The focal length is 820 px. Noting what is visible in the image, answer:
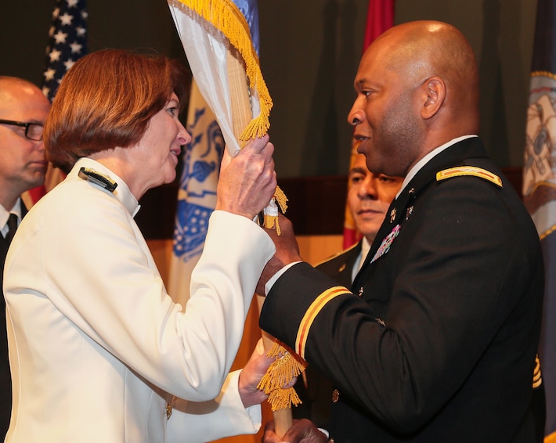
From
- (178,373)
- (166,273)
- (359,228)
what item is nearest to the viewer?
(178,373)

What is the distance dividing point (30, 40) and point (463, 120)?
4058mm

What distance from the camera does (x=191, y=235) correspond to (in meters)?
3.79

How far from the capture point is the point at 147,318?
144 cm

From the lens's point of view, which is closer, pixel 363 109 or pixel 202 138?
pixel 363 109

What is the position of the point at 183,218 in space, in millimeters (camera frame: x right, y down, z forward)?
(-444, -13, 3821)

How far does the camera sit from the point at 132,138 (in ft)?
5.56

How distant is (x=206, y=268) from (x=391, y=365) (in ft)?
1.25

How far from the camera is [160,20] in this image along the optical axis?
4.85 m

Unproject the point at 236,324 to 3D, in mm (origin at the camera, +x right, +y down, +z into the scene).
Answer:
(-78, 191, 1524)

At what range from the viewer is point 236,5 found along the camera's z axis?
181 cm

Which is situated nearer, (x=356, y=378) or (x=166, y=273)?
(x=356, y=378)

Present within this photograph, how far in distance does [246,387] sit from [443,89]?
0.83 m

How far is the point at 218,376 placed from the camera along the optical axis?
4.86 feet

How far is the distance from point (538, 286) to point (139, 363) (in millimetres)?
817

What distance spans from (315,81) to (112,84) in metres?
2.84

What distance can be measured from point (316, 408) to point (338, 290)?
125cm

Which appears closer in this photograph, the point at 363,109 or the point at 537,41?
the point at 363,109

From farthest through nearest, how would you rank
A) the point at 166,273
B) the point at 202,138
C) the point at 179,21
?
the point at 166,273, the point at 202,138, the point at 179,21

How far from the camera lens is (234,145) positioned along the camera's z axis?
5.85 feet

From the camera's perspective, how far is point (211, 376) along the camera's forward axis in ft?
4.81

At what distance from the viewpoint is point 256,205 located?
166 centimetres

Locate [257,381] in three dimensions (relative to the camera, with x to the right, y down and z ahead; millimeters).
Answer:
(-50, 379, 1950)
